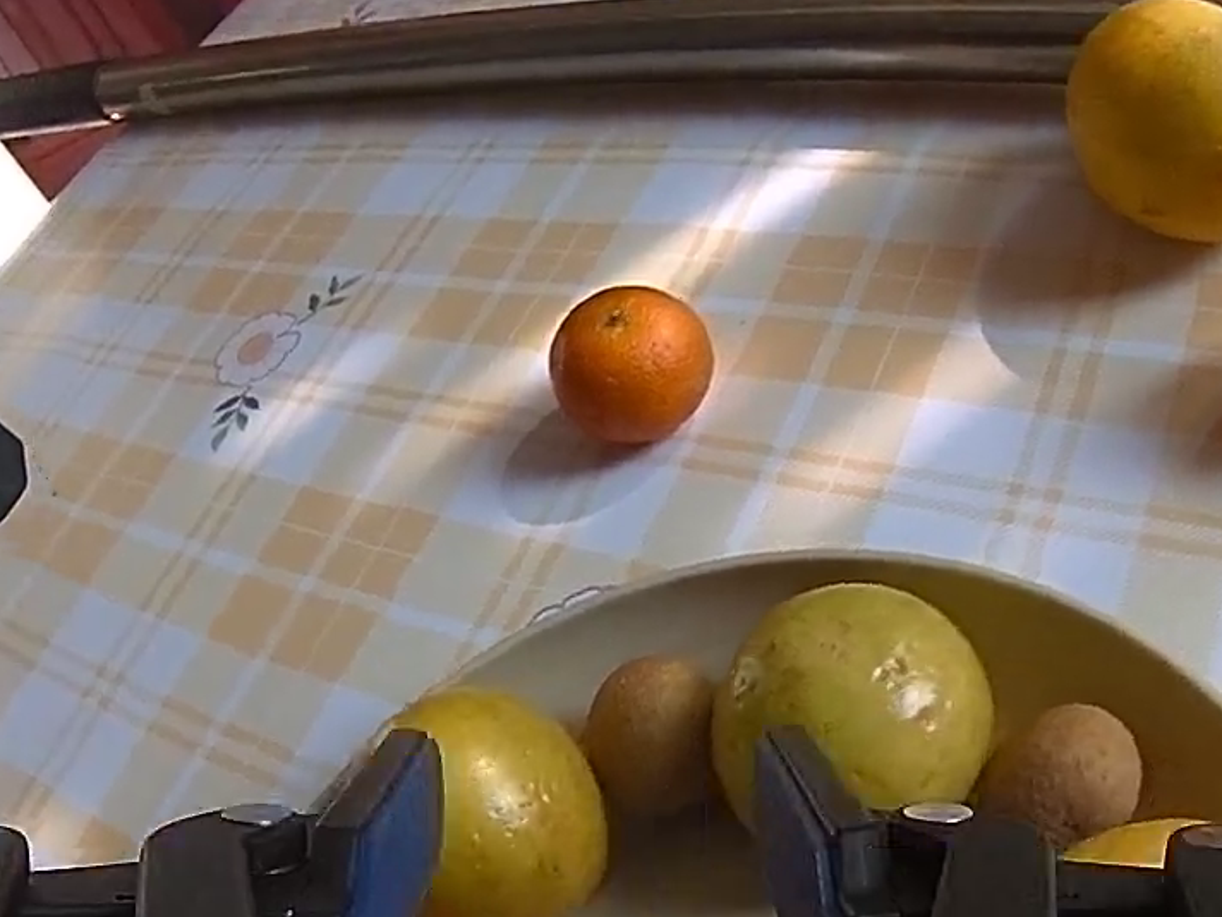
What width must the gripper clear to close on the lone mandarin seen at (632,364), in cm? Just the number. 3.8
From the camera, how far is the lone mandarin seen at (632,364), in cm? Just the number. 28.6
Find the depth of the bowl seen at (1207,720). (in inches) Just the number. 7.2
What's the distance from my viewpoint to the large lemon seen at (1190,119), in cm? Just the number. 24.7
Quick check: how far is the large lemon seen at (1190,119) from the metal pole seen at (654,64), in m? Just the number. 0.185
